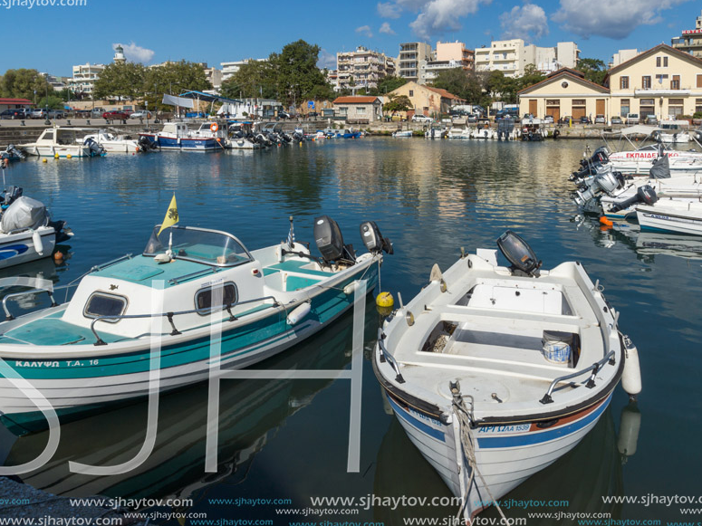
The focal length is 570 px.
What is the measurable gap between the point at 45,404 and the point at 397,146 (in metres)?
63.4

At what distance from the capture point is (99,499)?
19.7 ft

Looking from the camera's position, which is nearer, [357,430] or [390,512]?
[390,512]

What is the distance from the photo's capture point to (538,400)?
5.78 metres

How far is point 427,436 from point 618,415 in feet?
12.0

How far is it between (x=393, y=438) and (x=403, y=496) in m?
1.14

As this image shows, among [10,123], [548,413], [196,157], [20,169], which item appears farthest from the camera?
[10,123]

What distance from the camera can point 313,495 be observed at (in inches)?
260

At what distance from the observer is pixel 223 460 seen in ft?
24.4

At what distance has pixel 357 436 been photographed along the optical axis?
7771mm

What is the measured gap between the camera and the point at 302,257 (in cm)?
1298

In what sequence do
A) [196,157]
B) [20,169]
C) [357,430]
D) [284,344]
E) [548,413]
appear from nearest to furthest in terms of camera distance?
[548,413] < [357,430] < [284,344] < [20,169] < [196,157]

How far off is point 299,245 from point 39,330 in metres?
6.22

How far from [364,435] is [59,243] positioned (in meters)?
15.0

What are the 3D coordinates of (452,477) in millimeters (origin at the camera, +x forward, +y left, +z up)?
(5807, -1039, -2196)

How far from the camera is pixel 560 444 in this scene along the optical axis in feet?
19.6

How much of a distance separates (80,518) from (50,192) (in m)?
29.2

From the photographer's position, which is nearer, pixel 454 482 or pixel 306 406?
pixel 454 482

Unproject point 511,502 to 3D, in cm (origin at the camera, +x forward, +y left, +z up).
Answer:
(623, -177, -265)

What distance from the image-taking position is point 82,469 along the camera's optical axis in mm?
7148

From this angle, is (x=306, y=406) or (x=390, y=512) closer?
(x=390, y=512)

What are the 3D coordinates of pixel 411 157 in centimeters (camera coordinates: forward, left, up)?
(5121, -547, 943)

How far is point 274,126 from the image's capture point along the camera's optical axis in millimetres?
80227
